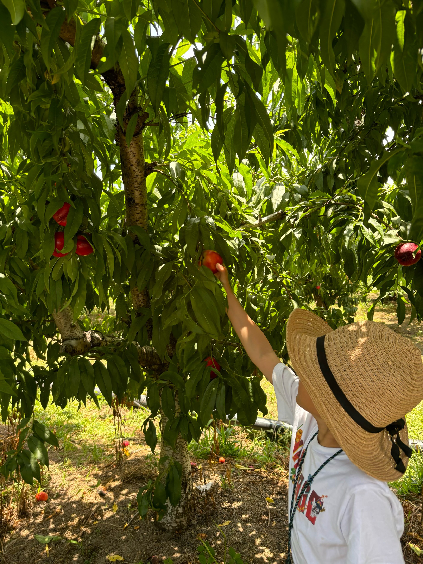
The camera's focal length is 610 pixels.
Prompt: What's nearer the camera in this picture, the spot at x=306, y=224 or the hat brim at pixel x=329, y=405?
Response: hat brim at pixel x=329, y=405

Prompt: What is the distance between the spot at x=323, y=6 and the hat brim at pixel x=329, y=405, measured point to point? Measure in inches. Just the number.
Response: 19.8

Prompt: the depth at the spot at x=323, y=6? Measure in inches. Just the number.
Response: 21.6

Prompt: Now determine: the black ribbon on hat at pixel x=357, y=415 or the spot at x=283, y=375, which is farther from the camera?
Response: spot at x=283, y=375

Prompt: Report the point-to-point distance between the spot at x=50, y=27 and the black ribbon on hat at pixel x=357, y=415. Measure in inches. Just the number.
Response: 23.5

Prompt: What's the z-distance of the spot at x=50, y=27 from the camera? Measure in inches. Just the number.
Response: 25.5

